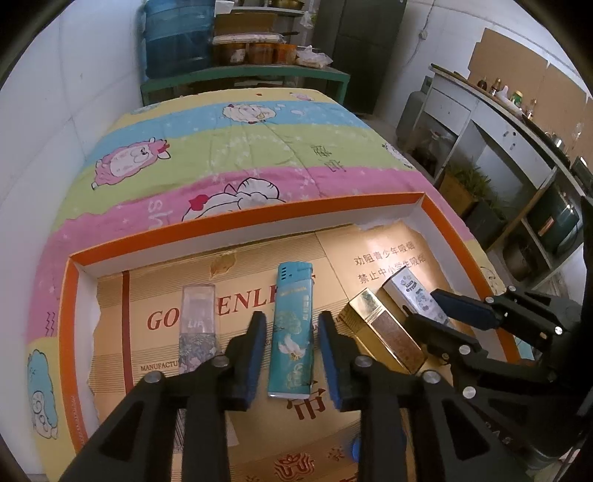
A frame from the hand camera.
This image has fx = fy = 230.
Query: Given a 0.3 in finger opening, is the teal lighter at (292, 334) narrow enough? Reply YES or NO.
Result: NO
Query: In camera terms, the target is the orange tray at (259, 216): what left/right, up/down and forward/back move should the teal lighter at (292, 334) make to get there?
Result: Left by 0.8 in, up by 2.6 in and forward by 1.1 in
